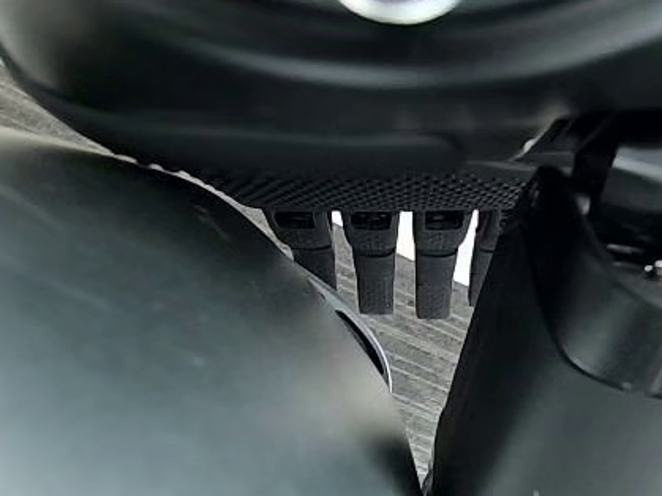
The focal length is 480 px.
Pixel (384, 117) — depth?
About 2.3 in.

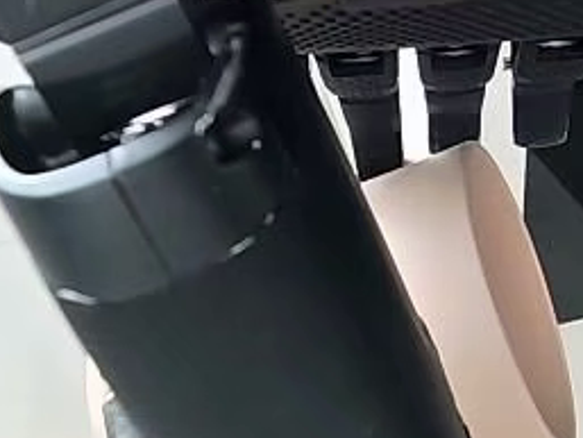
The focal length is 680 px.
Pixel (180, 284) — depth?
About 2.5 in.

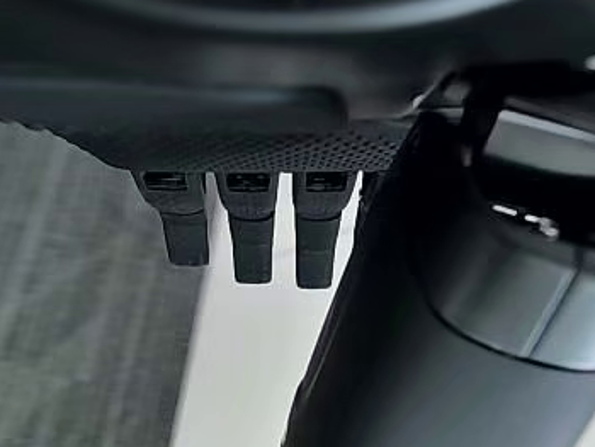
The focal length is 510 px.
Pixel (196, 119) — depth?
About 2.6 in.

